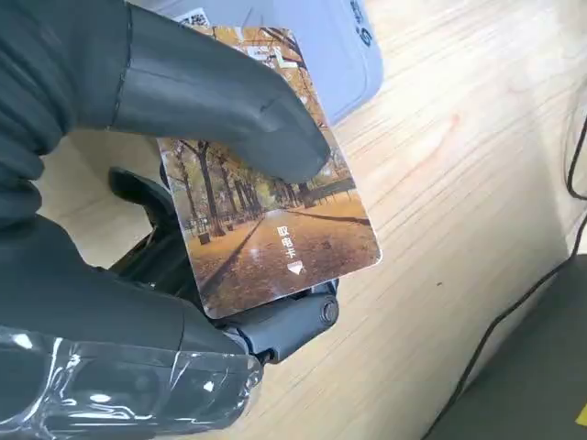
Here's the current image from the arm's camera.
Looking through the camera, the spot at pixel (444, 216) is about 317 mm away.
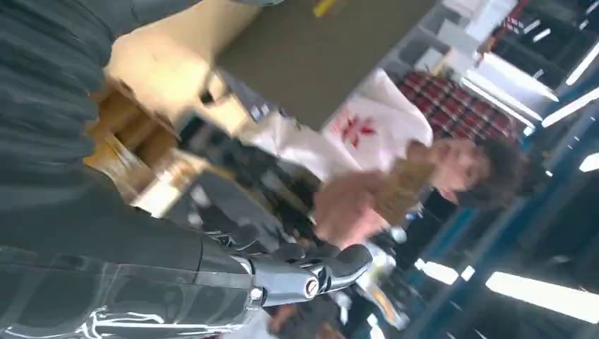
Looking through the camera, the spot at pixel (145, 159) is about 315 mm away.
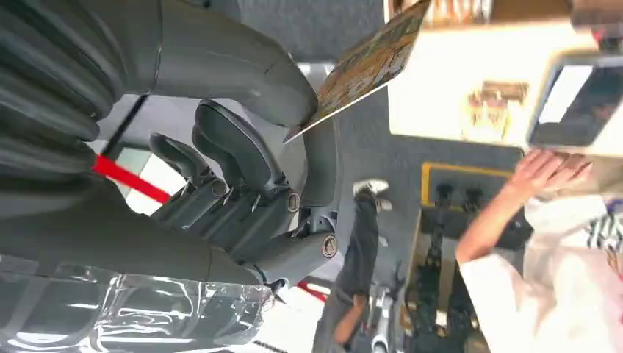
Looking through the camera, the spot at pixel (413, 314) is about 1748 mm away.
